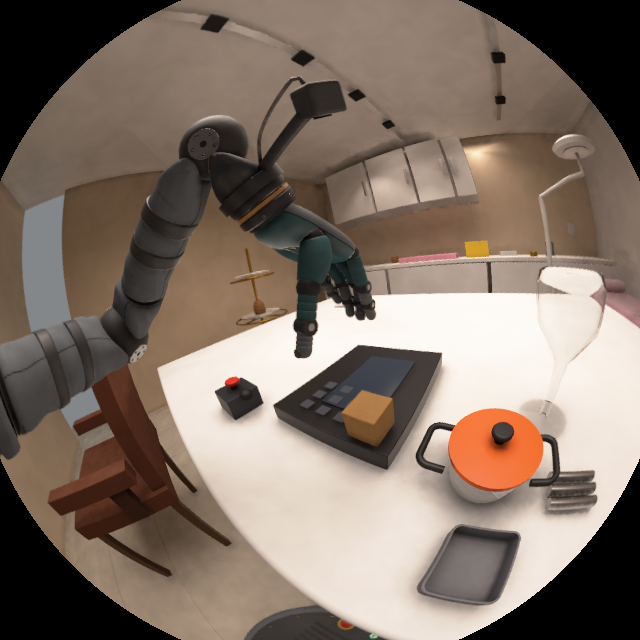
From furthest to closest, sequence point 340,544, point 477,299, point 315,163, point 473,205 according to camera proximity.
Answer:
point 315,163, point 473,205, point 477,299, point 340,544

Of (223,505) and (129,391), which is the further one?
(129,391)

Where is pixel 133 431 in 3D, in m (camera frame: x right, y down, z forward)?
(-0.522, 0.312, 0.363)

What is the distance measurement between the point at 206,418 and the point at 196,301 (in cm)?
210.2

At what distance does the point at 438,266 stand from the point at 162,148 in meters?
3.192

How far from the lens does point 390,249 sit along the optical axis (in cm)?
315.5

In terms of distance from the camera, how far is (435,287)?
6.722 feet

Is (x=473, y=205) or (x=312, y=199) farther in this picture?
(x=312, y=199)

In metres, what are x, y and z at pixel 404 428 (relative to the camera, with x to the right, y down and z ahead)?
(0.119, 0.153, 0.254)

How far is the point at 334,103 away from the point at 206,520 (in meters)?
1.405

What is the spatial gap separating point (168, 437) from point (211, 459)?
66.06 inches

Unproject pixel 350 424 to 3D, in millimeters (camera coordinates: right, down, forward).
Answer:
(40, 137, 250)

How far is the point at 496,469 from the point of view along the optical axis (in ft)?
0.374

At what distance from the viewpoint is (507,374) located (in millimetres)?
315

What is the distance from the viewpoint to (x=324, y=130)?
1.753 metres

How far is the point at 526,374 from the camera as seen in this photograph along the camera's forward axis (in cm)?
28.5

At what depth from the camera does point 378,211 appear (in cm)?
258.4

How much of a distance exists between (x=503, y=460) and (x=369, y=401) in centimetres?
18.6

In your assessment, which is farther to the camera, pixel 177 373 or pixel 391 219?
pixel 391 219

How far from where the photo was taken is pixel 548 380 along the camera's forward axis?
234 mm

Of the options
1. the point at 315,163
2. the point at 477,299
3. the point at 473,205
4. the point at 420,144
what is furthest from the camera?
the point at 315,163

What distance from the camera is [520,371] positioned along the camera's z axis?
0.993 feet

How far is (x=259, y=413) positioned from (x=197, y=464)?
0.176 metres
